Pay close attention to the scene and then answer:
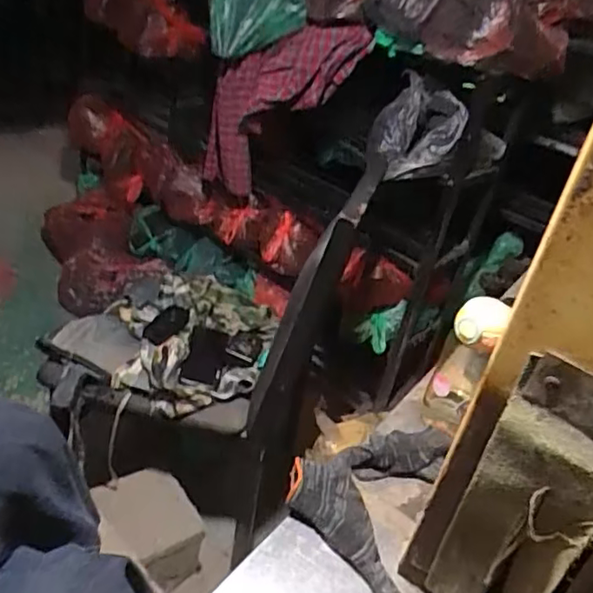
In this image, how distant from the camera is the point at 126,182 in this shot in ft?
6.47

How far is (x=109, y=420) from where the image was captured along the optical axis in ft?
3.65

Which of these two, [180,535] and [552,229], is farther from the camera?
[180,535]

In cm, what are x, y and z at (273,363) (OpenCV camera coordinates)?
(-4.2, 12.3, 108.2)

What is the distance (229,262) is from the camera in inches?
70.33

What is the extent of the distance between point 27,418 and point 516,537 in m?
0.45

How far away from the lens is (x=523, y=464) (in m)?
0.47

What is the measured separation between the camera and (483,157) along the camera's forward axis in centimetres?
135.1

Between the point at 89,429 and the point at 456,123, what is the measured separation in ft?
3.14

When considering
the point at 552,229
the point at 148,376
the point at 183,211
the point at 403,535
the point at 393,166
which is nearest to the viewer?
the point at 552,229

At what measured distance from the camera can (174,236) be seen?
1876mm

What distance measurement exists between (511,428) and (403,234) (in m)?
1.23

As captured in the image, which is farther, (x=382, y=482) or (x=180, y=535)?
(x=180, y=535)

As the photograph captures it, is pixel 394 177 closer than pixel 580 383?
No

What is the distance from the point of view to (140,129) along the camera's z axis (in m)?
1.83

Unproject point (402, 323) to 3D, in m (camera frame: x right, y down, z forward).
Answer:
(0.268, 0.067, 1.506)

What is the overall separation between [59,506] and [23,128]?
85.79 inches

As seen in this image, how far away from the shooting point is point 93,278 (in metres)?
1.81

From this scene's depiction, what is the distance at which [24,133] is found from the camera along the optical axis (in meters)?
2.39

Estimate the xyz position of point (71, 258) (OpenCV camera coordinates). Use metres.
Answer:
(-0.704, -0.118, 1.859)

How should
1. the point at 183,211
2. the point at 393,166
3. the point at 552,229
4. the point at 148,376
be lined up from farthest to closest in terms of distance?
1. the point at 183,211
2. the point at 393,166
3. the point at 148,376
4. the point at 552,229

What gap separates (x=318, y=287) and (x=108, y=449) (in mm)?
633

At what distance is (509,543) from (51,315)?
1687 mm
